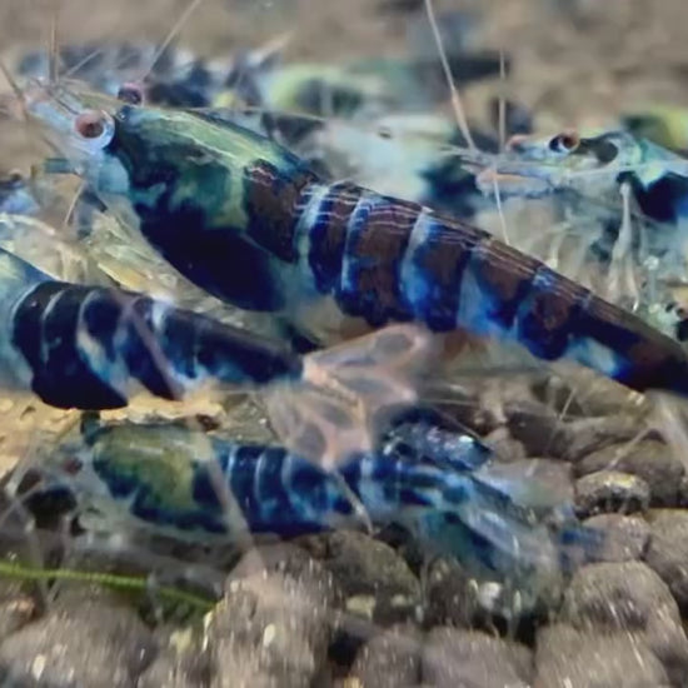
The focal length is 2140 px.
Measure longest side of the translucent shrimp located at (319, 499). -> roughly 2.0 centimetres
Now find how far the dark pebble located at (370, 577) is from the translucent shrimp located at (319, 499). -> roughly 0.3 centimetres
